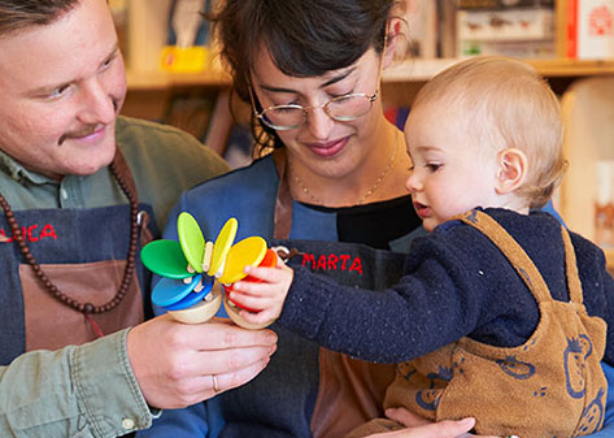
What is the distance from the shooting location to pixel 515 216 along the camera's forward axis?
1.65 meters

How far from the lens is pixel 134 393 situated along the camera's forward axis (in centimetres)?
155

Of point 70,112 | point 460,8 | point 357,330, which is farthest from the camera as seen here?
point 460,8

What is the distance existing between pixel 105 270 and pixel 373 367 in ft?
1.35

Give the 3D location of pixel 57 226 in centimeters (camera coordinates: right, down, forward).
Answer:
(-34, 1, 189)

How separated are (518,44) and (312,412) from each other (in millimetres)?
1592

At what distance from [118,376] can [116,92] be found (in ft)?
1.47

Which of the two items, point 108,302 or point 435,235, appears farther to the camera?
point 108,302

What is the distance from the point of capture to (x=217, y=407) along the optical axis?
179cm

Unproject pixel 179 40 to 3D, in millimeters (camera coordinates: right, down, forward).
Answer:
(-335, -468, 3669)

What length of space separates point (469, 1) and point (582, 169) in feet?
1.47

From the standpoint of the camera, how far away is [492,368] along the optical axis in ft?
5.24

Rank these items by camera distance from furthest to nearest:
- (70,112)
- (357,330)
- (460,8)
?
(460,8), (70,112), (357,330)

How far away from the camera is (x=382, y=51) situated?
179 centimetres

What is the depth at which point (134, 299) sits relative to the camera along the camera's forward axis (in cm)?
192

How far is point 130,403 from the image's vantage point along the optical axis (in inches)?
61.2

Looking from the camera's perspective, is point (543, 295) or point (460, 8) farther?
point (460, 8)

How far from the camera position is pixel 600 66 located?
9.65 ft

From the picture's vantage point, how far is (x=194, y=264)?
1.46 m

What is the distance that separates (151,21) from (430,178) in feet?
7.03

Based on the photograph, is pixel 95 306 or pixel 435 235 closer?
pixel 435 235

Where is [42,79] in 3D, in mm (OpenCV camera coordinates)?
(-338, -178, 1768)

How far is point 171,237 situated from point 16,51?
0.31 m
